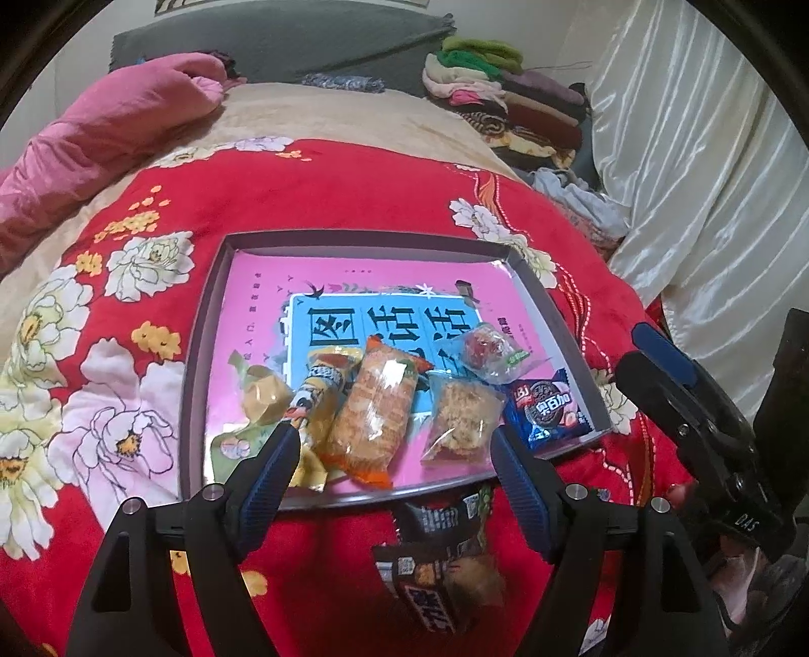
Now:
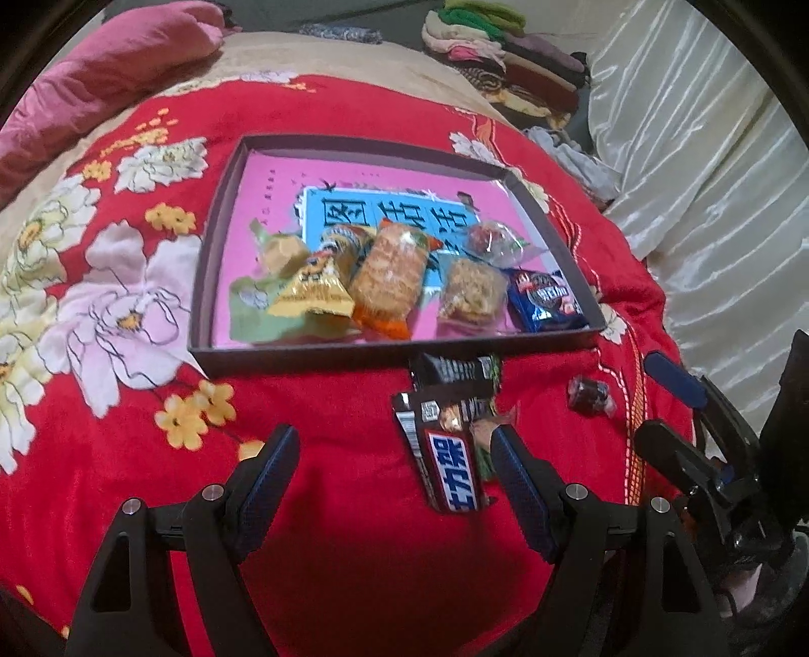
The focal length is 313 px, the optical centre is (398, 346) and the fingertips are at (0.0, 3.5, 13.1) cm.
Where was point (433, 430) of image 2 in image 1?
[408, 583]
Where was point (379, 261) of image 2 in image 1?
[361, 401]
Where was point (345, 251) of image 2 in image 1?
[323, 398]
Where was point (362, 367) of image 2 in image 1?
[343, 515]
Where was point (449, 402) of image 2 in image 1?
[424, 560]
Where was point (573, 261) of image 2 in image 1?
[579, 353]
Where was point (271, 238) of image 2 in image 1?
[250, 379]
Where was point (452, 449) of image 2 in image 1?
[427, 597]
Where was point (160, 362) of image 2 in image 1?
[156, 496]
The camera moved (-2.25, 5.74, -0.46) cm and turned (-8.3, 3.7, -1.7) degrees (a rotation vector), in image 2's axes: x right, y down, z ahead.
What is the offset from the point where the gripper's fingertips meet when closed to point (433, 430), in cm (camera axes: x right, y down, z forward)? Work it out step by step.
Same point in image 1: (408, 583)
Lens distortion: too large to triangulate
Depth by eye ≈ 13.9 cm
Right of the camera ≈ 1.6 cm
Down from the camera ≈ 3.9 cm
Offset = (right, down, depth) − fingertips = (1.6, 3.9, 13.9) − (0.0, 3.5, 13.1) = (1.6, 0.4, 0.8) cm
Would closing now pinch that exact spot? maybe
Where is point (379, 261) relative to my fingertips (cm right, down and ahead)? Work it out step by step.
Same point in image 1: (361, 401)
Lens distortion: small
Corrected for the turn = (361, 401) rotated by (8.3, -3.7, 1.7) degrees = (340, 354)
Shift in y = 354 − 261 = 93 px
Pixels from centre = 354 − 346 = 8 px
Depth = (focal length × move down − pixels from centre × move ahead) ÷ shift = (313 × 5.74 − 8 × (-0.46)) ÷ 93 = (1796.62 − (-3.68)) ÷ 93 = 1800.3 ÷ 93 = 19.4 cm
Right of the camera = (x − centre x) × depth ÷ focal length = (379 − 398) × 19.4 ÷ 313 = -1.2 cm
Down from the camera = (y − centre y) × depth ÷ focal length = (261 − 346) × 19.4 ÷ 313 = -5.3 cm
Offset = (right, down, depth) − fingertips = (-1.2, -5.3, 19.4) − (0.0, 3.5, 13.1) = (-1.2, -8.8, 6.3) cm
Would closing now pinch that exact spot? no
